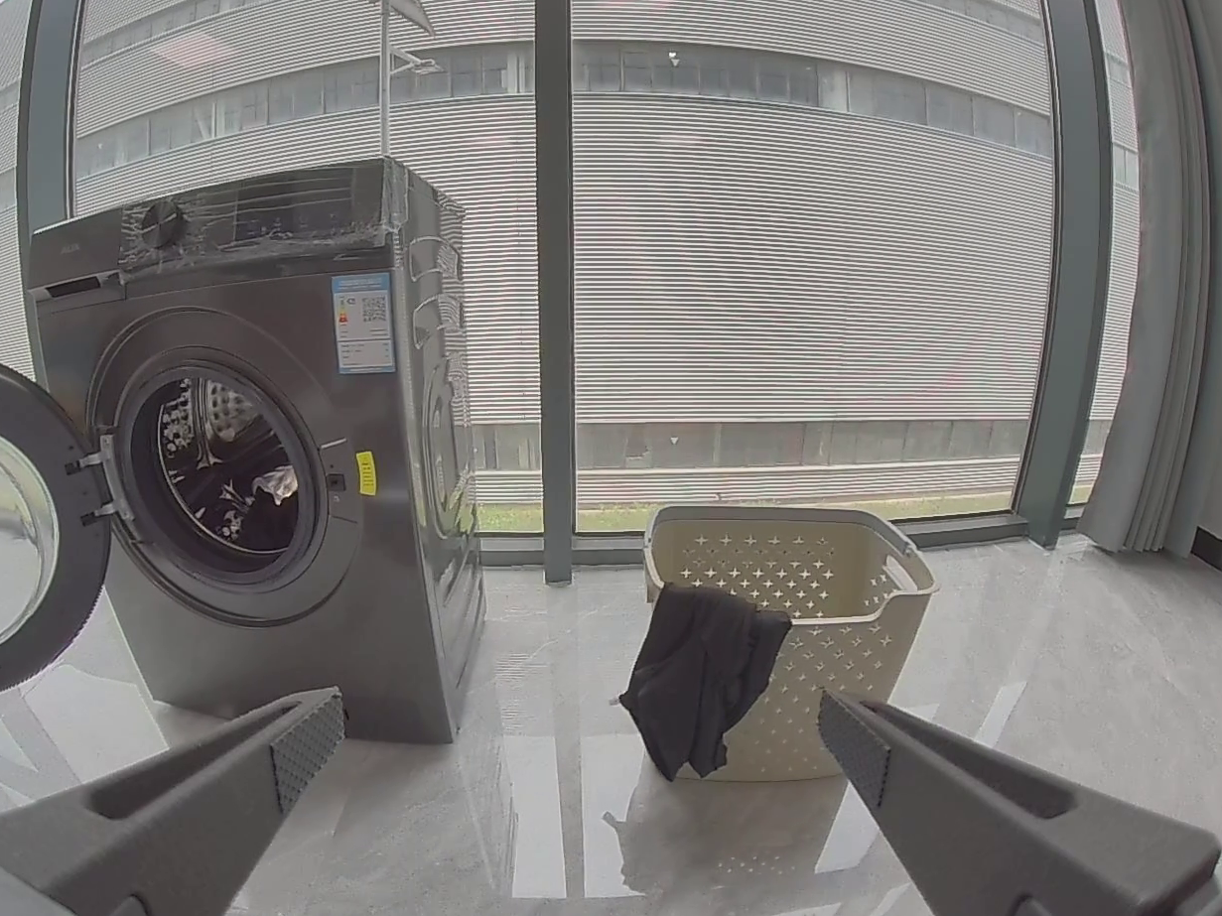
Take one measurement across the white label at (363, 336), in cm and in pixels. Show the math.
True size ≈ 11.0 cm
Edge pixels: (360, 274), (366, 372)
Size in pixels = √((366 - 360)² + (372 - 274)²) = 98 px
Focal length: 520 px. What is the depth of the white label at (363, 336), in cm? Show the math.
Depth = focal length × true size / size in pixels = 520 × 11.0 / 98 = 58.4 cm
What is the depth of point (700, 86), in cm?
101.3
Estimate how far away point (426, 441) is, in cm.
65.3
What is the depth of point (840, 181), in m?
1.079
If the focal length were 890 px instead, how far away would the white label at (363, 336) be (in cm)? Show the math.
Depth = focal length × true size / size in pixels = 890 × 11.0 / 98 = 99.9 cm
